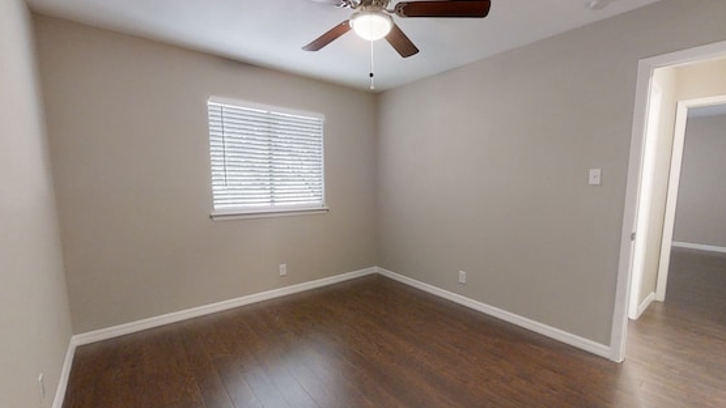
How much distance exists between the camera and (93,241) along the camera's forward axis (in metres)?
2.64

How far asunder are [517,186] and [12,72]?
11.1 ft

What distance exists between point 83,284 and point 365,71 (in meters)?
3.15

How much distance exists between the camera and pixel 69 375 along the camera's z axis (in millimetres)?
2213

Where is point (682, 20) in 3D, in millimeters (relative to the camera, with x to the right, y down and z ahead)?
(1970, -1130, 1802)

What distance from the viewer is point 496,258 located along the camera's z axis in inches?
115

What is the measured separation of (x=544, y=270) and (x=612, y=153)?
1.05m

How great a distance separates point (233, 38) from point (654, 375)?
4026 millimetres

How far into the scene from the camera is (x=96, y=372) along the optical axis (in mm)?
2254

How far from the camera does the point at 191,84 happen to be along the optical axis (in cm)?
298

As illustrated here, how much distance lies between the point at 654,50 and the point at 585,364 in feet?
7.19

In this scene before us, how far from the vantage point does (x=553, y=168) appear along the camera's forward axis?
245cm

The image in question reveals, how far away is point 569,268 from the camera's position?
7.81ft

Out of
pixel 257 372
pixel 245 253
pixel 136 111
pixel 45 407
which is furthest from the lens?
pixel 245 253

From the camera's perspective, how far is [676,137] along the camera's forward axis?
9.73ft

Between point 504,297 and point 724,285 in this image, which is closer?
point 504,297

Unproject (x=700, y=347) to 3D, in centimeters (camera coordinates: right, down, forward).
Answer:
(266, 113, 221)

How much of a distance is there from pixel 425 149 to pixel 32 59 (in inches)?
127

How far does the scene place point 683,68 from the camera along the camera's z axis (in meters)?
2.92

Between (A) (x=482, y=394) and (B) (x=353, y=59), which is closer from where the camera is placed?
(A) (x=482, y=394)

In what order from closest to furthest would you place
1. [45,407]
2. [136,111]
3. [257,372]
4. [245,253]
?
1. [45,407]
2. [257,372]
3. [136,111]
4. [245,253]

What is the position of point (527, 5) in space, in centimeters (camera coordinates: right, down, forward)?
(110, -131, 202)

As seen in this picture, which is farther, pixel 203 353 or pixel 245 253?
pixel 245 253
